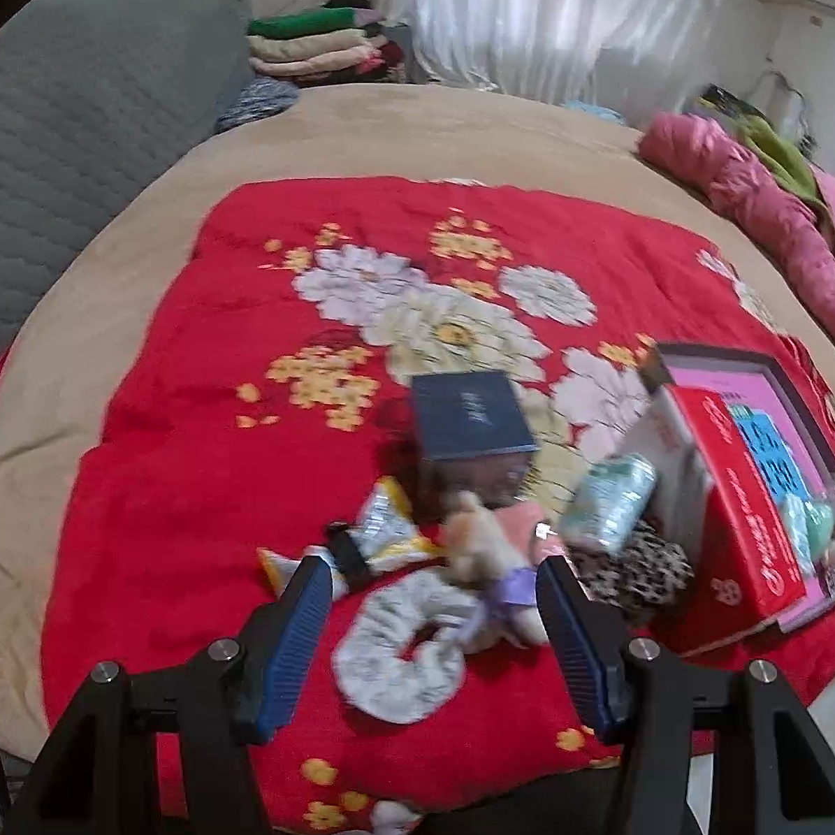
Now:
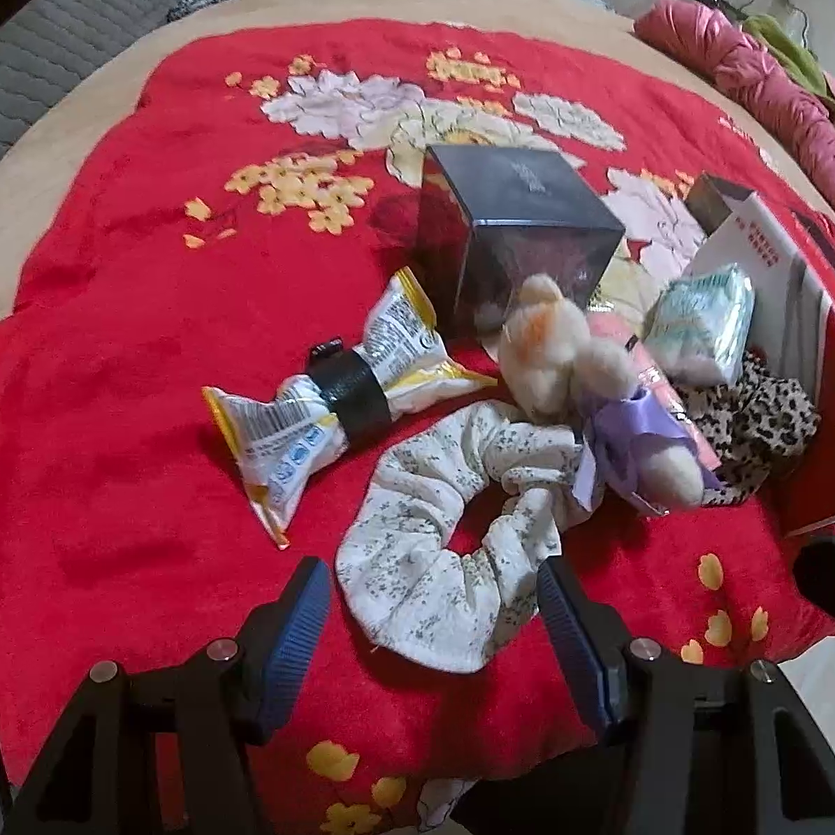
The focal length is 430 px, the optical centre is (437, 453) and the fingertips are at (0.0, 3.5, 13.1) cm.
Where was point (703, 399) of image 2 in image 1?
[594, 563]
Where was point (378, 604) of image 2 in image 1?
[353, 683]
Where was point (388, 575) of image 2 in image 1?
[361, 668]
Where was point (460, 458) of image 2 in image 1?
[411, 604]
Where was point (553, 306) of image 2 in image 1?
[472, 515]
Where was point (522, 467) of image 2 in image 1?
[443, 614]
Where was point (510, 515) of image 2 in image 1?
[431, 641]
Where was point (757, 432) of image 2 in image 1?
[635, 587]
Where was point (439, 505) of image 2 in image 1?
[396, 631]
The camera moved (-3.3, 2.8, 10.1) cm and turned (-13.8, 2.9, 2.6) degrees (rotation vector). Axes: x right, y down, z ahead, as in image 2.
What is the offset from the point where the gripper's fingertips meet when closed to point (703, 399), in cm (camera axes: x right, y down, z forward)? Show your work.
Same point in image 1: (594, 563)
Lens distortion: too large to triangulate
Depth by eye ~ 17.1 cm
Right of the camera ~ 12.3 cm
Down from the camera ~ -2.5 cm
Offset = (right, down, depth) - fingertips = (12.3, -2.5, 17.1) - (0.0, 3.5, 13.1) = (12.3, -6.0, 4.0) cm
Would closing now pinch that exact spot? no
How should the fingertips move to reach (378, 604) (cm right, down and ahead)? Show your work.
Same point in image 1: (353, 683)
Lens distortion: too large to triangulate
Depth by eye ~ 12.5 cm
Right of the camera ~ -1.8 cm
Down from the camera ~ 4.6 cm
Offset = (right, down, depth) - fingertips = (-1.8, 4.6, 12.5) - (0.0, 3.5, 13.1) = (-1.8, 1.1, -0.6) cm
Would closing now pinch that exact spot? yes
